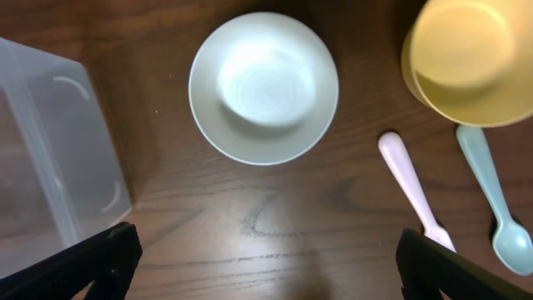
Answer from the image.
Should a hand pushing the yellow cup at pixel [467, 52] toward the gripper rest on its right side, camera's view?
A) yes
B) no
Answer: A
After spinning the image half a turn, is the white plastic utensil at pixel [393, 149] on the left-hand side?
A) no
B) yes
Answer: B
As seen from the camera, a string stretched from the yellow cup at pixel [467, 52] to the gripper would run in which direction, left or right?
A) left
B) right
Answer: A
If one arm comes in from the left edge of the photo and another from the right, which arm is farther from the container at pixel [65, 198], left or right?
A) right
B) left
Answer: A
Of left or right, which half of the picture contains the part of the container at pixel [65, 198]?
A) right
B) left
Answer: B
